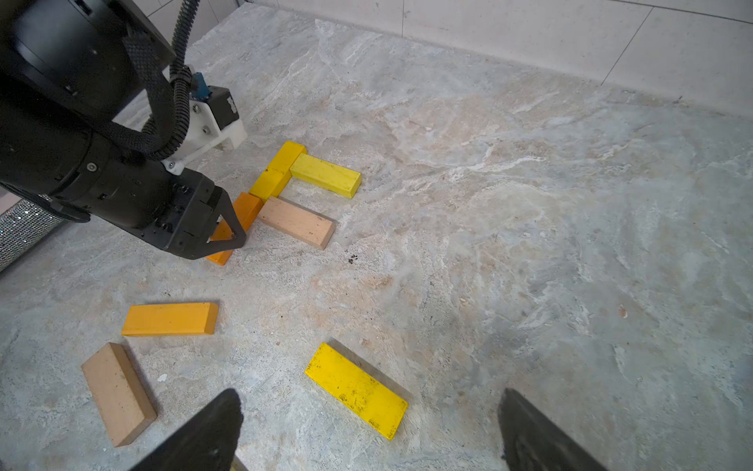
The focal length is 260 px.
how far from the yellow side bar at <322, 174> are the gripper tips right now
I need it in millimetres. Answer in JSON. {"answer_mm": 284}
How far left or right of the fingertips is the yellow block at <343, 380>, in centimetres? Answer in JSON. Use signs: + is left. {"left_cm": 2.0}
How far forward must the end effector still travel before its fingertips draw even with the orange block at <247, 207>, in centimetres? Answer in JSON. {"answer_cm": 25.1}
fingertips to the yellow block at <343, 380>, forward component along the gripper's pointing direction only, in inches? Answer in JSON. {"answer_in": 3.9}
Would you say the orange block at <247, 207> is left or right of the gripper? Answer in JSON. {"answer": "left"}
